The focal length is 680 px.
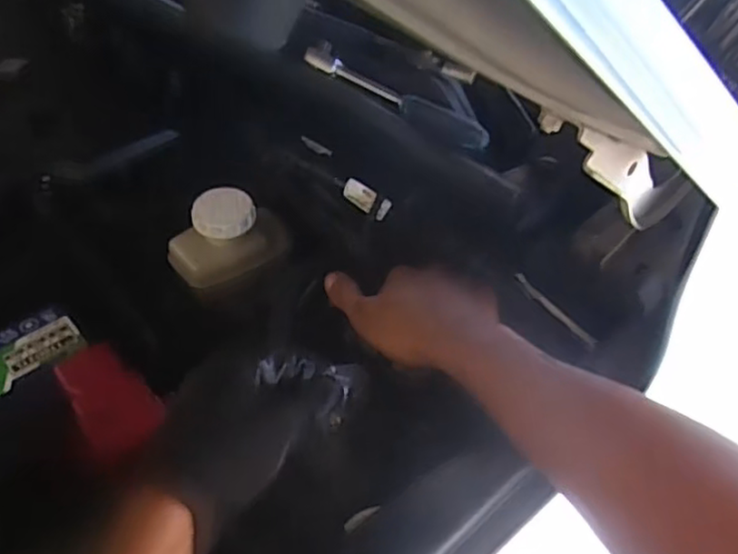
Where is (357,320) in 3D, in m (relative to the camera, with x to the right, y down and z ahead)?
(-0.009, 0.033, 0.517)

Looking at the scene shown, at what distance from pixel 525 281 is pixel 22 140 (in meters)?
0.530

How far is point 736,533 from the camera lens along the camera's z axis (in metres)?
0.273

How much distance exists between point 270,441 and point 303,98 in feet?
1.318

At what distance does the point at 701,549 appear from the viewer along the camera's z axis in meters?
0.287

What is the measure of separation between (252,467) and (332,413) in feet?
0.299

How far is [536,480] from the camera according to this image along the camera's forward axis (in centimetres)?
38.9

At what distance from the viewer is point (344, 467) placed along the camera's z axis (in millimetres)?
489

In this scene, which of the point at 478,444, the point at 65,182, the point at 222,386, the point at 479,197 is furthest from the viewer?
the point at 65,182

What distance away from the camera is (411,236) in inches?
24.65

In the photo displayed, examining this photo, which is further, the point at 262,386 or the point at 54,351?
the point at 54,351

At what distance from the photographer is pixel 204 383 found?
395 millimetres

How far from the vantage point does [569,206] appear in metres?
0.559

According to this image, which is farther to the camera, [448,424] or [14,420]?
[14,420]

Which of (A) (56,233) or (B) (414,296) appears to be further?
(A) (56,233)

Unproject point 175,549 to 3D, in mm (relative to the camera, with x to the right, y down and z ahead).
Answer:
(-93, 131, 328)

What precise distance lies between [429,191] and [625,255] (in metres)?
0.173

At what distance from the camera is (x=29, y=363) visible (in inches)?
23.02

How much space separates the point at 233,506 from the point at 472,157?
34.7 cm

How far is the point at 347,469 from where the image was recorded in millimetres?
488

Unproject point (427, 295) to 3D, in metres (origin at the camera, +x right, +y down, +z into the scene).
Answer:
(0.044, 0.014, 0.514)

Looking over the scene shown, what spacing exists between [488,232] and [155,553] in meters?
0.356

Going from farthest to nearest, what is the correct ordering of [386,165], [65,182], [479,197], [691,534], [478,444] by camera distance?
[65,182] > [386,165] > [479,197] > [478,444] > [691,534]
